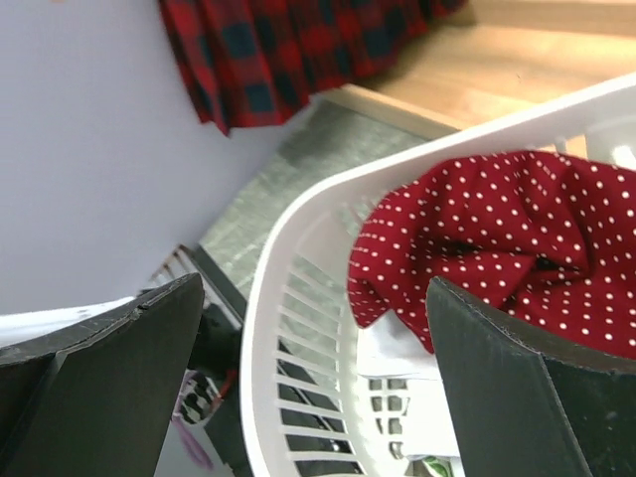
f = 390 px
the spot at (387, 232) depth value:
11 in
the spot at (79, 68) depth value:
22 in
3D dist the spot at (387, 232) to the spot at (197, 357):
13 in
